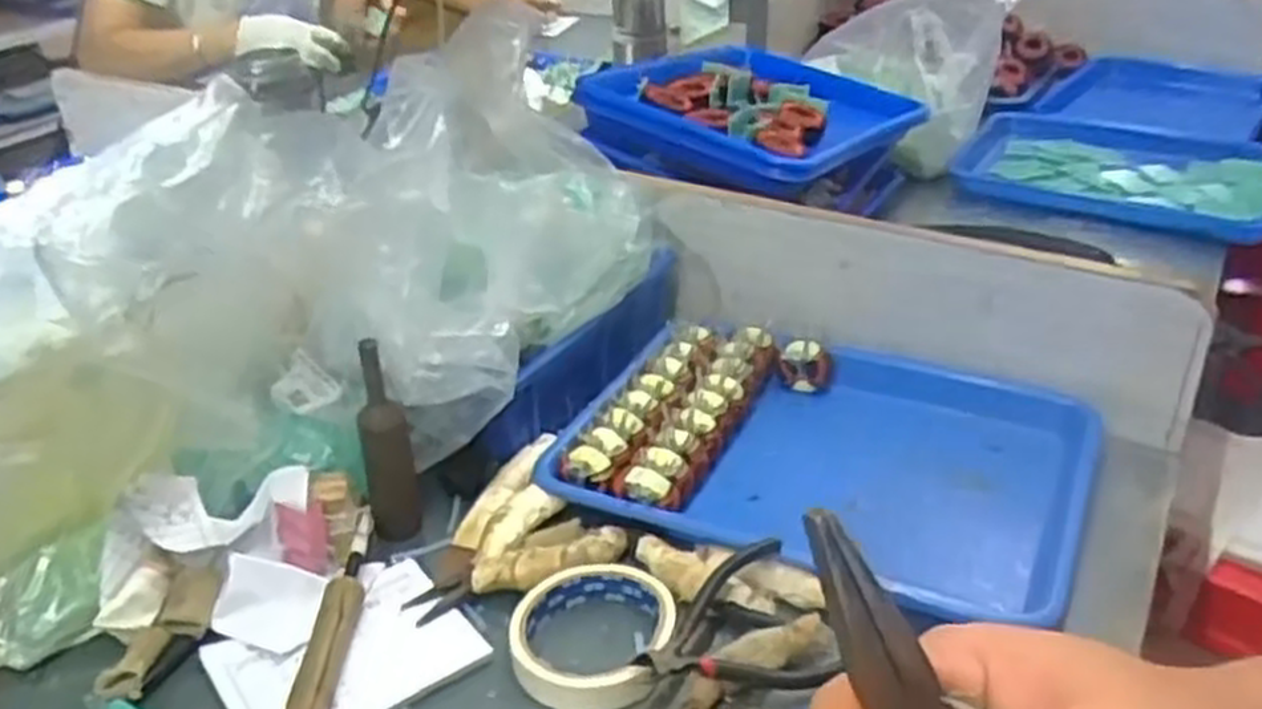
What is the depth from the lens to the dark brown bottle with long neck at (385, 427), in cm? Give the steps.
Edge pixels: (371, 337), (400, 542)
Physical span across the view ≈ 12.7 cm
Apparent span = √((400 − 371)² + (542 − 337)²) = 207 px
Focal length ≈ 1040 px
Distance = focal length × physical span / apparent span = 1040 × 12.7 / 207 = 63.8 cm
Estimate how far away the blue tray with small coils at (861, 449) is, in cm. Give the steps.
Edge pixels: (574, 417), (1084, 534)
Physical span across the view ≈ 35.8 cm
Apparent span = √((1084 − 574)² + (534 − 417)²) = 523 px
Distance = focal length × physical span / apparent span = 1040 × 35.8 / 523 = 71.2 cm
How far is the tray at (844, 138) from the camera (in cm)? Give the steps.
Edge pixels: (577, 81), (892, 149)
Physical span across the view ≈ 32.0 cm
Apparent span = √((892 − 577)² + (149 − 81)²) = 322 px
Distance = focal length × physical span / apparent span = 1040 × 32.0 / 322 = 103.4 cm
